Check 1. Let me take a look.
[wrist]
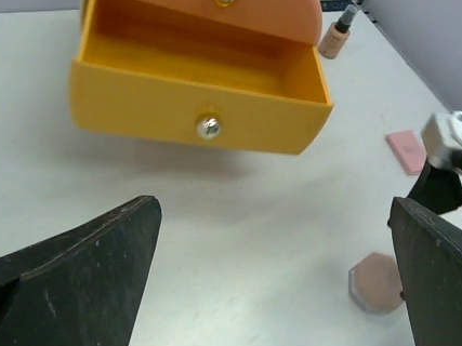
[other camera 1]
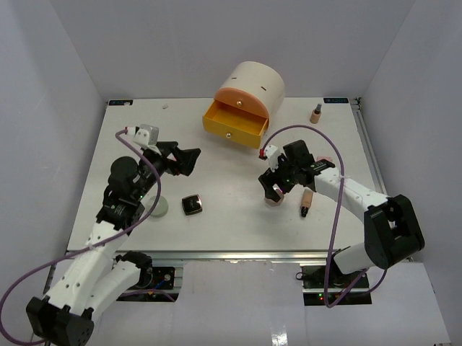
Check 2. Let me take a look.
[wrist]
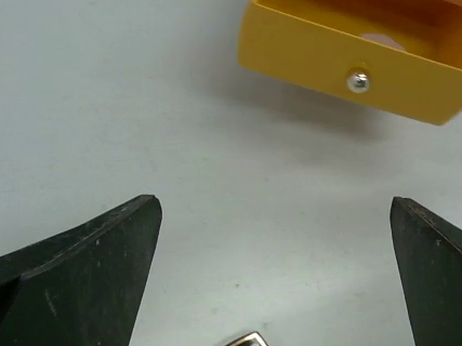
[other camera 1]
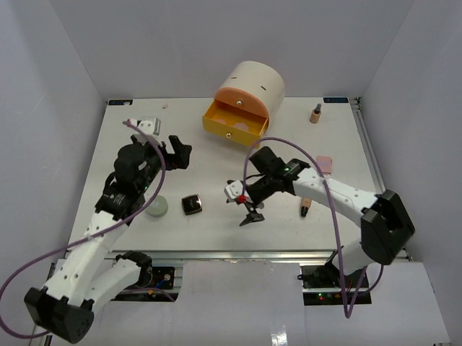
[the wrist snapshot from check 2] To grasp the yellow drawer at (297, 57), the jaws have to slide right.
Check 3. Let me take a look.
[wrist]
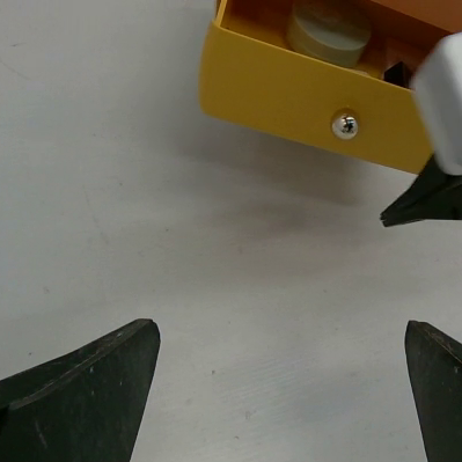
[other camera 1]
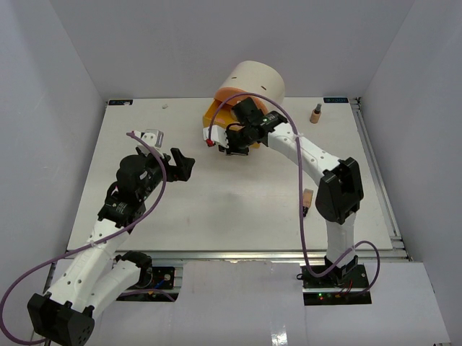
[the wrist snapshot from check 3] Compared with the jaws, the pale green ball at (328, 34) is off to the right.
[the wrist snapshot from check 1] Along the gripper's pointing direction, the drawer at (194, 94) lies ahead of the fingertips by 18.4 centimeters.
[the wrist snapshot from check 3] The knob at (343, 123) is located 24.1 centimeters from the end effector's fingertips.
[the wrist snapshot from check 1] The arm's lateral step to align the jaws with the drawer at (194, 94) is 7.5 centimeters to the left.
